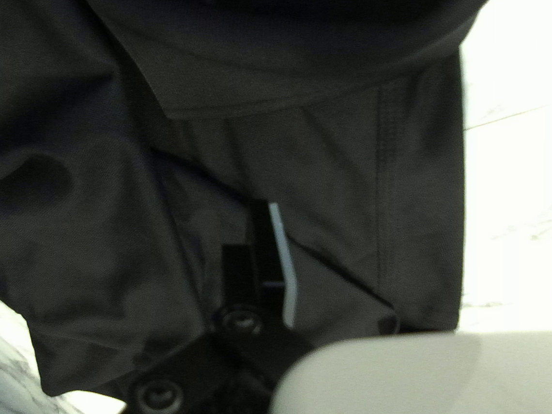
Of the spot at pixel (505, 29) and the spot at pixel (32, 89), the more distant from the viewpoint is the spot at pixel (32, 89).
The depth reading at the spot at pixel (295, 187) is 9.1 inches.
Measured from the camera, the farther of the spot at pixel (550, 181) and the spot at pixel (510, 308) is the spot at pixel (510, 308).
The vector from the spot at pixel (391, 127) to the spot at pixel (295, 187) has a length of 1.9 inches.
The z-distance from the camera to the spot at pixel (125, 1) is 7.6 inches.
